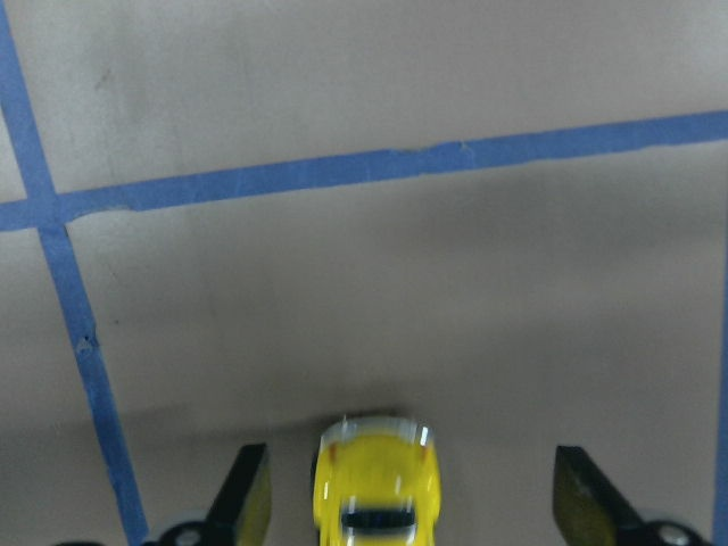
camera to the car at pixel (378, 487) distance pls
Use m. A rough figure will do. About 0.18 m.
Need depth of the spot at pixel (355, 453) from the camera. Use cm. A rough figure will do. About 18 cm.
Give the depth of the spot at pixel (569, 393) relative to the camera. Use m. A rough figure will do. About 0.21 m.
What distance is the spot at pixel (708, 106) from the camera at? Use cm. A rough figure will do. About 19 cm.
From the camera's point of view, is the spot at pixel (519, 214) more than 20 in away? No.
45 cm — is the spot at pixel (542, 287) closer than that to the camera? Yes.
